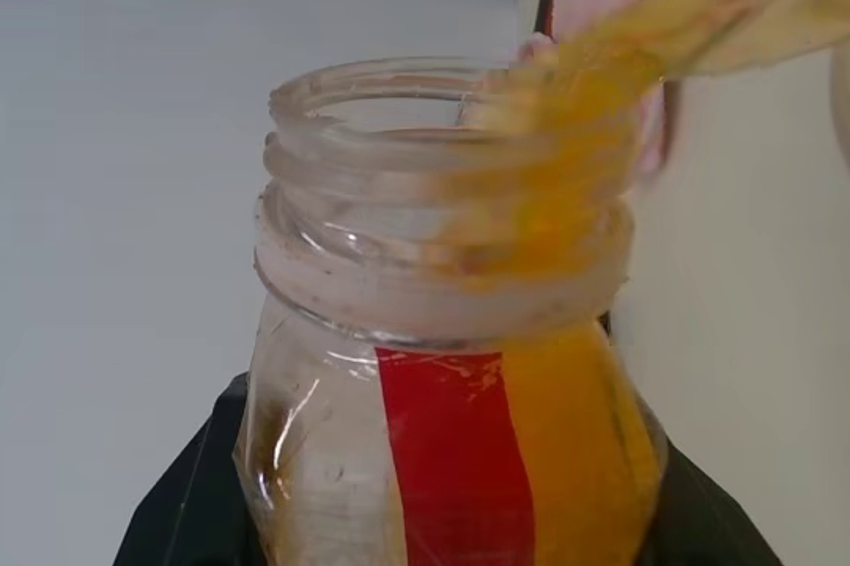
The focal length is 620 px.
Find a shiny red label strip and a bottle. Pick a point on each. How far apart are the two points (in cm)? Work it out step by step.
Shiny red label strip: at (474, 544), depth ≈ 6.1 cm
Bottle: at (386, 376), depth ≈ 6.4 cm
Difference across the image ≈ 1.8 cm
Depth difference = 6.4 - 6.1 = 0.3 cm
Distance = √(difference across the image² + depth difference²) = √(1.8² + 0.3²) = 1.8 cm
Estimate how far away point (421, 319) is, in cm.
6.3
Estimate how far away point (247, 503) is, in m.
0.067
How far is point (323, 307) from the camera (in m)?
0.067
